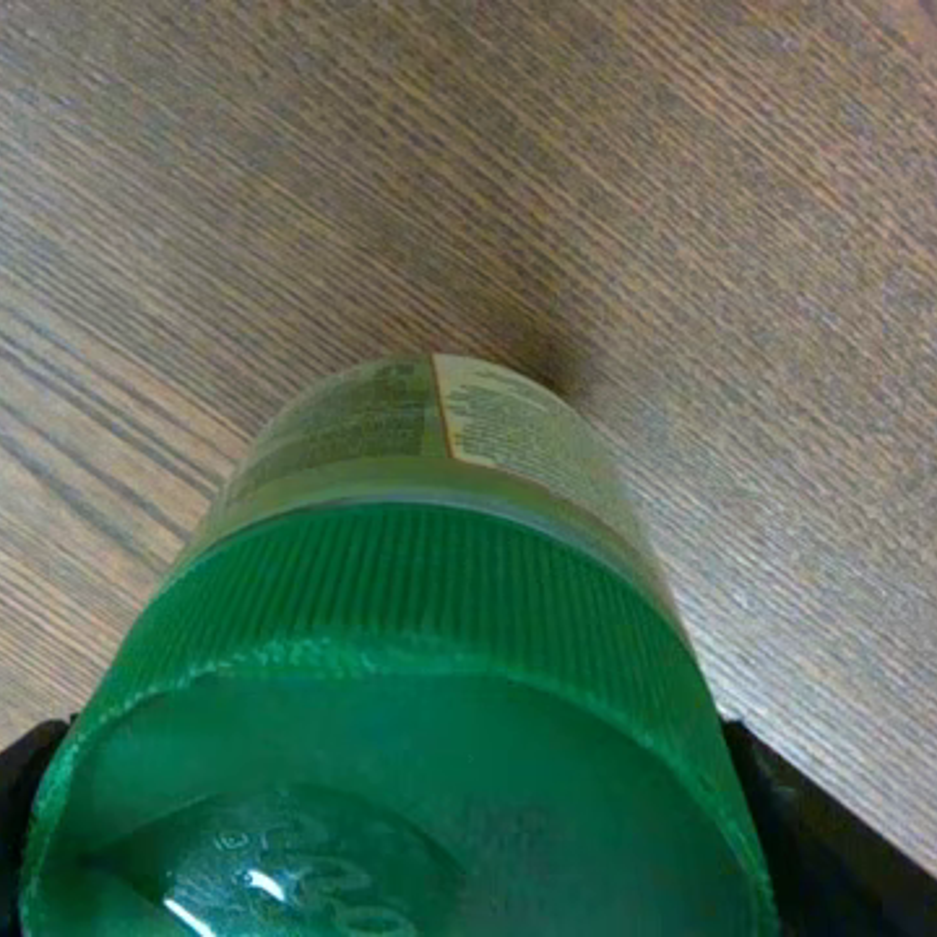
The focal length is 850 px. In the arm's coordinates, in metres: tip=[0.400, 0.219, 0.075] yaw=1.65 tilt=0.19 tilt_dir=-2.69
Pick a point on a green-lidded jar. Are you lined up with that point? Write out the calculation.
Green-lidded jar: at (391, 750)
Going straight down, the gripper lands at: (373, 776)
Offset right in the image ≈ 0.003 m
Offset up in the image ≈ 0.019 m
Image right, in the arm's axes = (cos(yaw), sin(yaw)) = (cos(1.65), sin(1.65)) = (-0.079, 0.997)
Image up, in the arm's axes = (-sin(yaw), cos(yaw)) = (-0.997, -0.079)
Move = offset right * image right + offset up * image up = 0.003 * (-0.079, 0.997) + 0.019 * (-0.997, -0.079) = (-0.019, 0.001) m
Target = tip + move = (0.400, 0.219) + (-0.019, 0.001) = (0.381, 0.220) m
Length of the move = sqrt((-0.019)^2 + 0.001^2) = 0.019 m
Lined up (within 0.02 m)? 0.019 < 0.02, so yes
